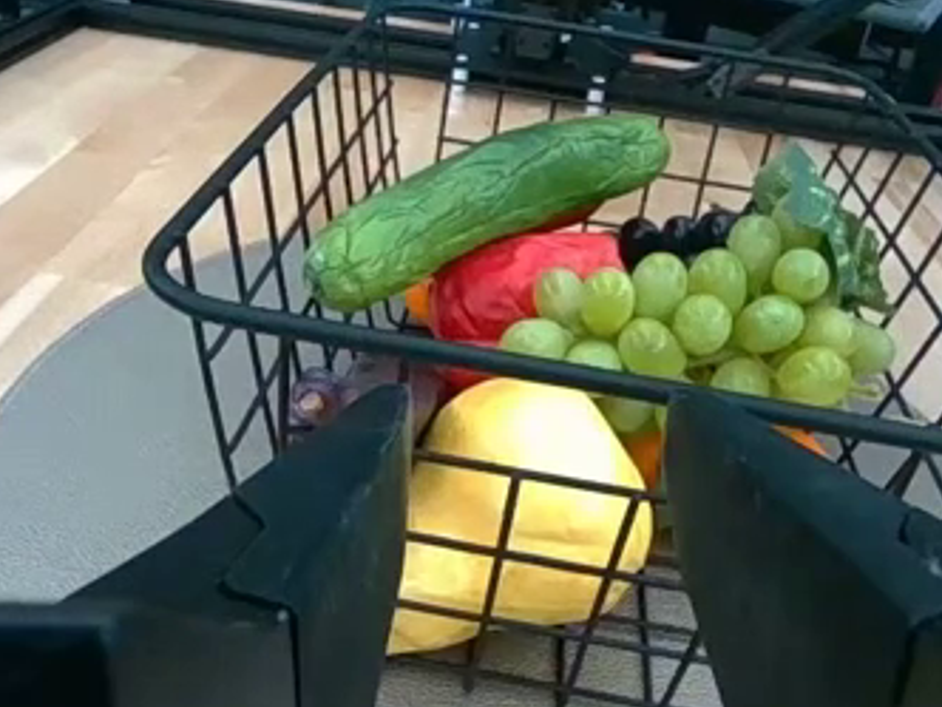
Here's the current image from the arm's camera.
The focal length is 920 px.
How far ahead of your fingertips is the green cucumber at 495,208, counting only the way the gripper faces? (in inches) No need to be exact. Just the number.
9

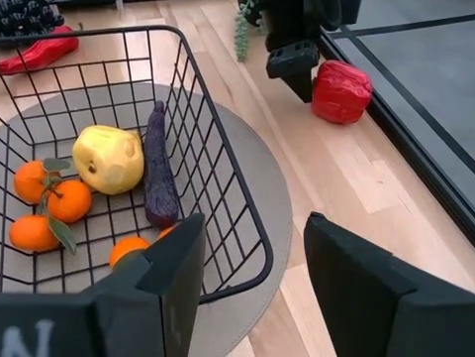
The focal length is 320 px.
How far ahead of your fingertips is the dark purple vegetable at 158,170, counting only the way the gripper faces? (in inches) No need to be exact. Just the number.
9

